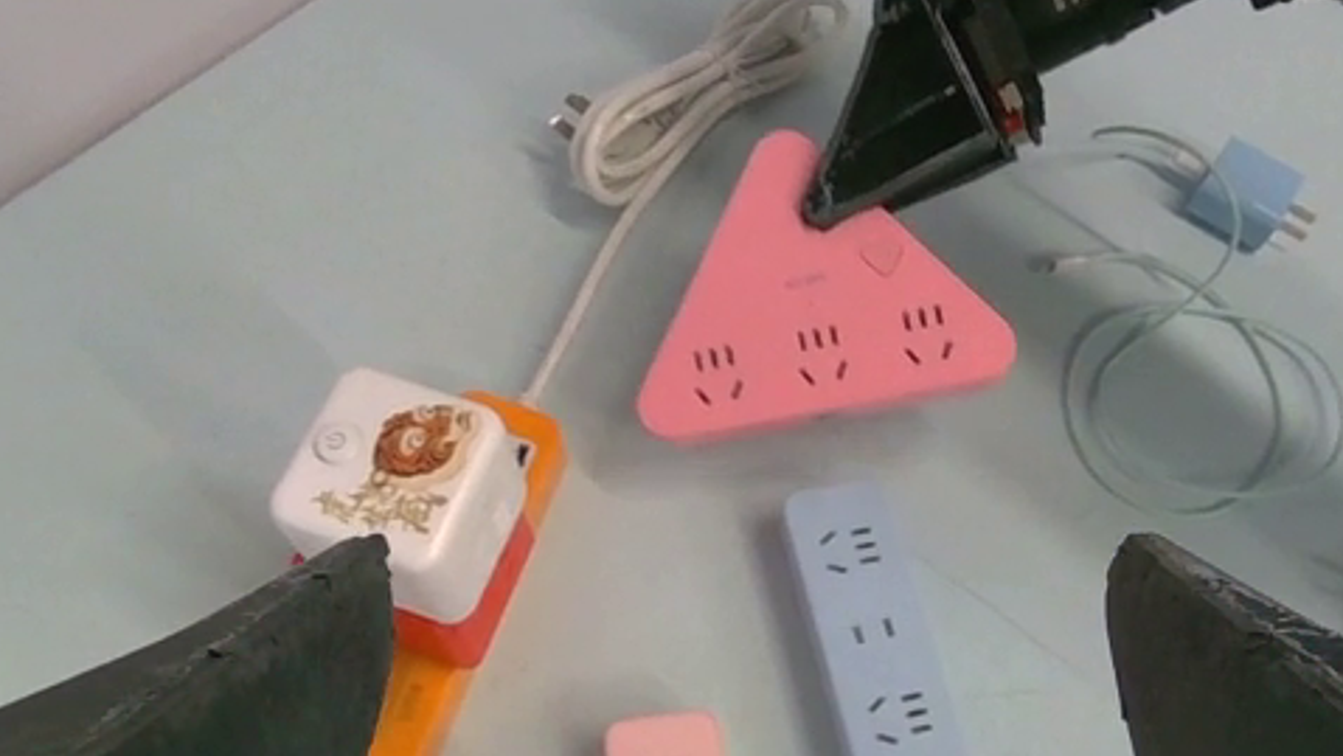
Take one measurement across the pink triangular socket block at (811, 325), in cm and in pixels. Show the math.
True size ≈ 11.2 cm
Endpoints: (698, 271), (952, 392)
Size in the image = √((952 - 698)² + (392 - 271)²) = 281 px
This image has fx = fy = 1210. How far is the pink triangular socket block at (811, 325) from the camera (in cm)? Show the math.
Distance = focal length × true size / size in the image = 1210 × 11.2 / 281 = 48.2 cm
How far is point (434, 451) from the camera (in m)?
0.36
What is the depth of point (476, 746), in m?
0.47
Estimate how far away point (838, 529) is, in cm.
49.7
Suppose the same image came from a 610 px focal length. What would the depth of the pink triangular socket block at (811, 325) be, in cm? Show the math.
Distance = focal length × true size / size in the image = 610 × 11.2 / 281 = 24.3 cm
